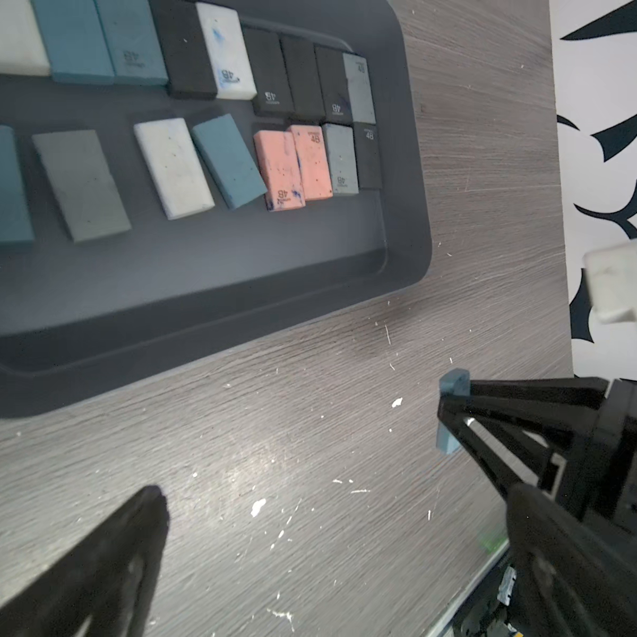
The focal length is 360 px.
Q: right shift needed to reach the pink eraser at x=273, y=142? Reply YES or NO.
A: NO
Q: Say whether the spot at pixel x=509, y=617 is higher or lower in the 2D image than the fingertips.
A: lower
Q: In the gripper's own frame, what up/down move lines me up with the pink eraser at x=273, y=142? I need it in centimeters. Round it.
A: up by 7
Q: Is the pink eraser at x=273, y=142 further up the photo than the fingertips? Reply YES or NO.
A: YES
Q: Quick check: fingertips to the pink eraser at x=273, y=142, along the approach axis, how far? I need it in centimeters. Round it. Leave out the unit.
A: 18
